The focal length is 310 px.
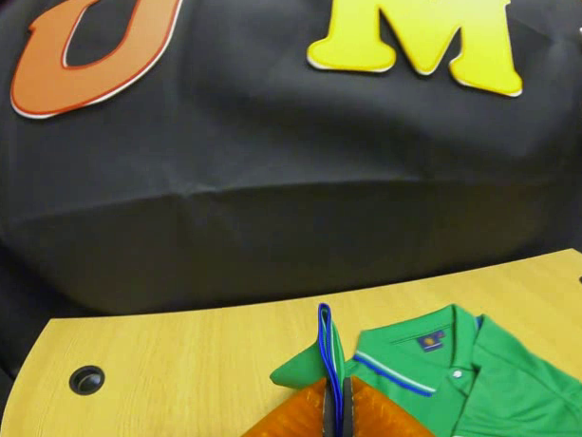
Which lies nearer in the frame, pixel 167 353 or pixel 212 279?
pixel 167 353

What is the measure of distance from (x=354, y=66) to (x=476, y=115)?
182 mm

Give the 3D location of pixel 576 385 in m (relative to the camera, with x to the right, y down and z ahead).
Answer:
(0.279, 0.178, 0.152)

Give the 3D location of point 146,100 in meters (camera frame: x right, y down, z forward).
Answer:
(-0.167, -0.156, 0.294)

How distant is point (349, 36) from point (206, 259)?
0.351 metres

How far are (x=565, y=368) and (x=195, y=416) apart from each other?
15.41 inches

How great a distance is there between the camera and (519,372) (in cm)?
20.2

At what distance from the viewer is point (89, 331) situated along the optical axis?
1.095 feet

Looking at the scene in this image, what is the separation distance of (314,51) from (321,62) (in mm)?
17

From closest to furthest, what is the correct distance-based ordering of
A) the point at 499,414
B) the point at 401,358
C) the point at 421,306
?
the point at 499,414 → the point at 401,358 → the point at 421,306

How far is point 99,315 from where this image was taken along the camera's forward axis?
1.203 ft

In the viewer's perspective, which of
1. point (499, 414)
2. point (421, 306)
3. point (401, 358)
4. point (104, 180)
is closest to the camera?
point (499, 414)

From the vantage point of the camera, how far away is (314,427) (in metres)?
0.085

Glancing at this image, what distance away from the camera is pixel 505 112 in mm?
340

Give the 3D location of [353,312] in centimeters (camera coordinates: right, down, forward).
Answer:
(7.7, 13.3, 35.7)

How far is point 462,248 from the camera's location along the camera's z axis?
413 mm

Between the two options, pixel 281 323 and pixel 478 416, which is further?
pixel 281 323

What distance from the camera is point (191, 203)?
33.8 cm

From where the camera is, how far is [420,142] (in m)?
0.344

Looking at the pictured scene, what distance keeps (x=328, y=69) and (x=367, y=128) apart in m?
0.093

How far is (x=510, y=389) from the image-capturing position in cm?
18.6

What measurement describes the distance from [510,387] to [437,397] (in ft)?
0.252

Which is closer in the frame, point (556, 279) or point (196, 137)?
point (196, 137)
